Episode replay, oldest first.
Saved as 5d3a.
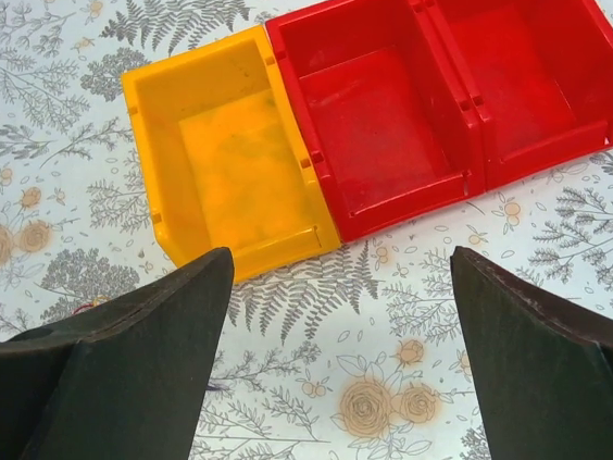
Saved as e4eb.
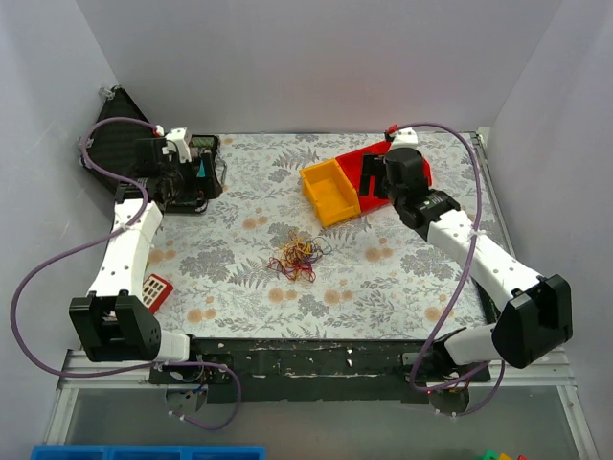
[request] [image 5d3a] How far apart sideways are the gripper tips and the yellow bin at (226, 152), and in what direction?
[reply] 10.8 cm left
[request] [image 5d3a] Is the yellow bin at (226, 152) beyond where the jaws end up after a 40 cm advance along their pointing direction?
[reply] no
